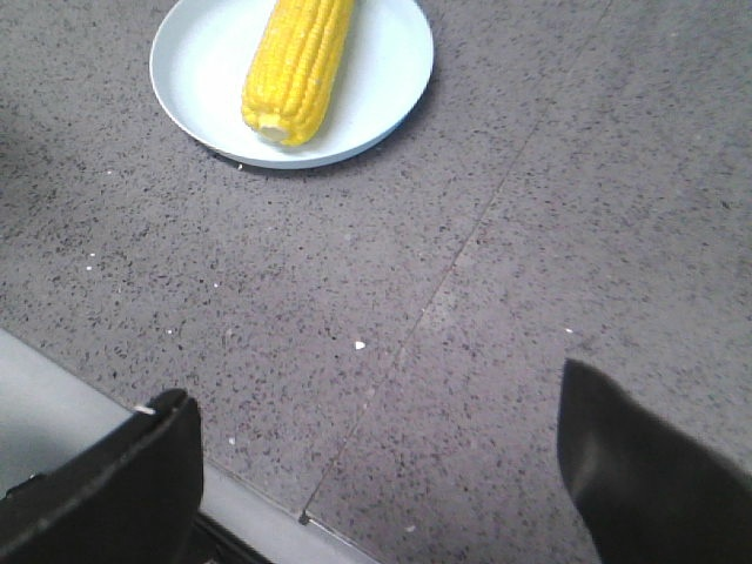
To center the cob on the gripper's axis, what sideways and vertical motion is required? A rough figure will do.
5 cm to the left, 6 cm up
Sideways and up-down adjustment to point the claw at the plate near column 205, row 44? A rough figure will do.
12 cm to the left, 7 cm up
Distance from the jaw tips to the cob along the approach axis? A rough figure will do.
approx. 26 cm
